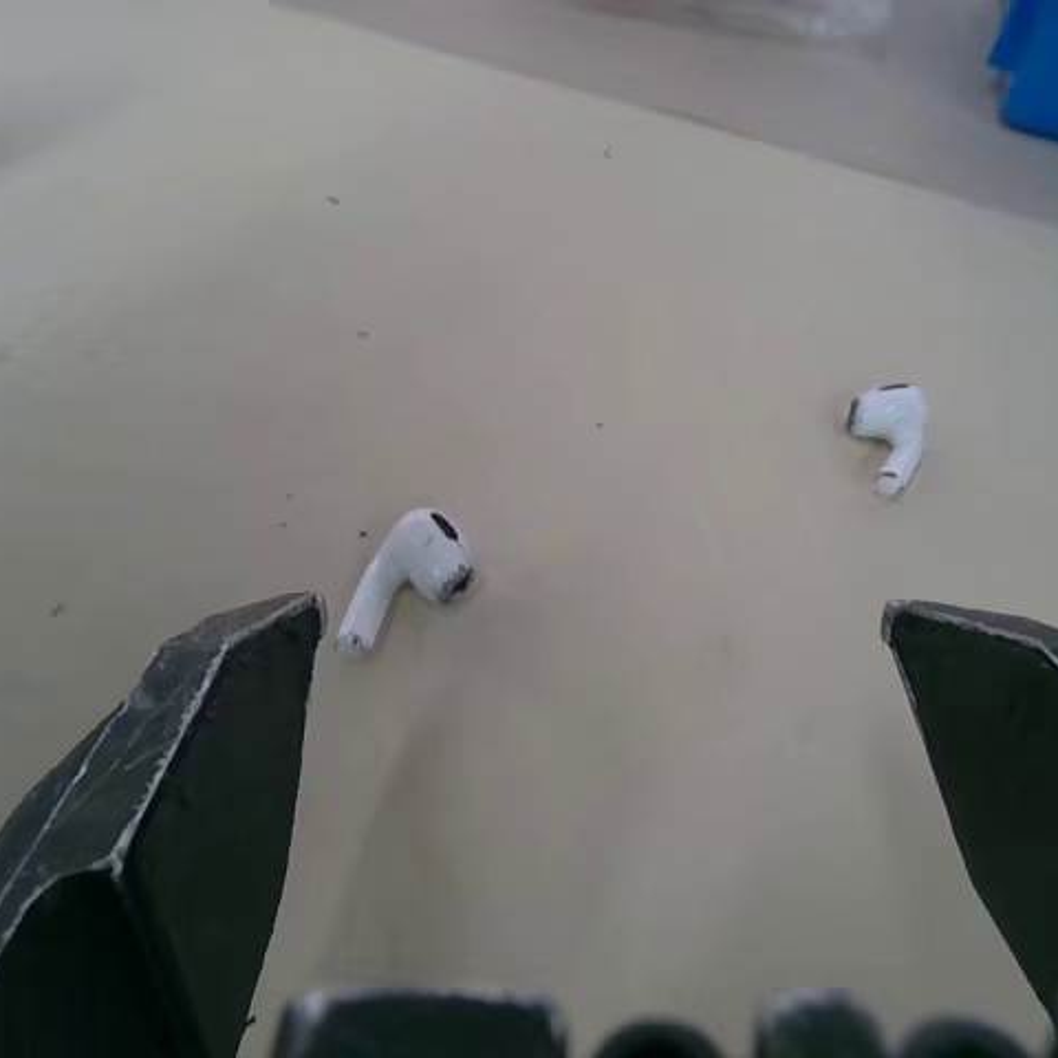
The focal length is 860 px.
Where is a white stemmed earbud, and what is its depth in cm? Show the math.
Pixel: (426, 552)
Opposite edges: (351, 604), (462, 536)
Size in pixels = sqrt((462 - 351)**2 + (604 - 536)**2) = 130 px
Actual size ~ 2.3 cm
Depth = focal length * actual size / size in pixels = 860 * 2.3 / 130 = 15.2 cm
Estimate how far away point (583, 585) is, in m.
0.16
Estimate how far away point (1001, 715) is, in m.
0.08
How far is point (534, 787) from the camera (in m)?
0.13
